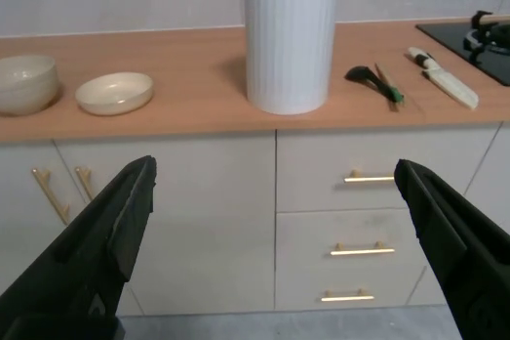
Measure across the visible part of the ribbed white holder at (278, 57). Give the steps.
Actual span ≈ 12.0 cm
Edges: (247, 57), (331, 57)
Span in the image = 331 − 247 = 84 px
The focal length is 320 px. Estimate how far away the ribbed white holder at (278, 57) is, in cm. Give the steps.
Depth = focal length × actual span / span in the image = 320 × 12.0 / 84 = 45.7 cm
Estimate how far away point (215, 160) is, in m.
0.532
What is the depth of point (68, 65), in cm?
68.6
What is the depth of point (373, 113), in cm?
48.3
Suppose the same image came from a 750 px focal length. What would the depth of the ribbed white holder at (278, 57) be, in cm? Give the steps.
Depth = focal length × actual span / span in the image = 750 × 12.0 / 84 = 107.1 cm
